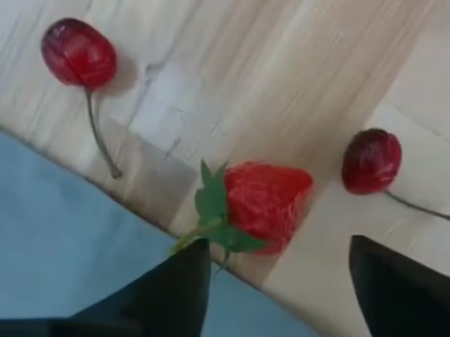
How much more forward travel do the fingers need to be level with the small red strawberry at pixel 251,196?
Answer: 0.4 inches.
